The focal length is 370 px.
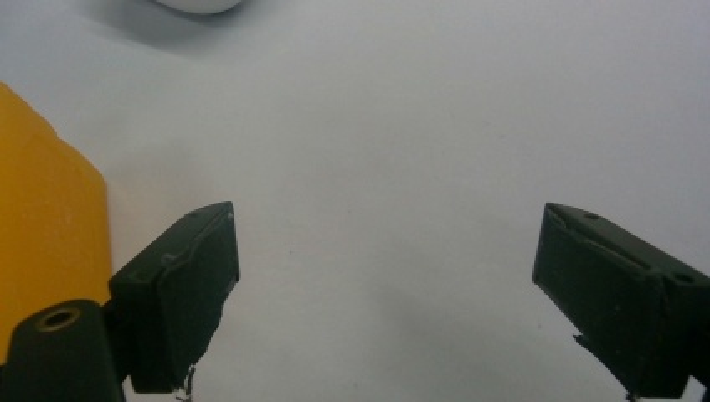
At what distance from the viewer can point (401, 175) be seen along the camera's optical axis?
7.09 inches

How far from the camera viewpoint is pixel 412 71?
21.8 cm

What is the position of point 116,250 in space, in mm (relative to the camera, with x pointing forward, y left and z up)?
(164, 108, -23)

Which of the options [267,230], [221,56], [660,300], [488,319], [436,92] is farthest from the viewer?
[221,56]

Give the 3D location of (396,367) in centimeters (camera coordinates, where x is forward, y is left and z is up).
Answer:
(13.6, -1.6, -6.3)

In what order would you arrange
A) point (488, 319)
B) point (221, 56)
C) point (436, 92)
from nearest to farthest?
point (488, 319) < point (436, 92) < point (221, 56)

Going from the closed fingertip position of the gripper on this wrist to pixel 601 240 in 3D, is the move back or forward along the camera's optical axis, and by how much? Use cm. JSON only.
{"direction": "back", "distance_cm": 3.8}

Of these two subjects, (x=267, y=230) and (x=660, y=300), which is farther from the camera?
(x=267, y=230)

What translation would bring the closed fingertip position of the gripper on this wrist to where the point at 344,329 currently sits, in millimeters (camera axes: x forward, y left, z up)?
(32, 13, -44)

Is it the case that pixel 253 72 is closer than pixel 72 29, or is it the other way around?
pixel 253 72

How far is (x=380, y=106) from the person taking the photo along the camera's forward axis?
204 mm

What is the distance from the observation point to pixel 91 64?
0.23 metres

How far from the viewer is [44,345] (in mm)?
54

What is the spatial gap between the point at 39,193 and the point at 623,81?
0.932ft

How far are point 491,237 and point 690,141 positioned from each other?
0.397ft

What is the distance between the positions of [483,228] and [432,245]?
2.5 cm

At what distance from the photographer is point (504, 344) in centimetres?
13.9

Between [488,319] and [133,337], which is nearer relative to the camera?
[133,337]

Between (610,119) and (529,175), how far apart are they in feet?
0.20

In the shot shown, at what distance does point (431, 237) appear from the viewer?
16.2cm

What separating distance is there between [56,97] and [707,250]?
348mm

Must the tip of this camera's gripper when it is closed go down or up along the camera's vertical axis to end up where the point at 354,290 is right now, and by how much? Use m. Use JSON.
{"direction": "down", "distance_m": 0.031}

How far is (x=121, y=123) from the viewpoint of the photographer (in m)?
0.20

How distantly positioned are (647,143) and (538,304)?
110 millimetres

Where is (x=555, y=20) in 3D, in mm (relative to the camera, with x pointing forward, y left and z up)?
(237, -132, 118)

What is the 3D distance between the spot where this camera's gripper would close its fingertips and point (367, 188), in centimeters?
6.6

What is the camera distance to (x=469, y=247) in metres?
0.16
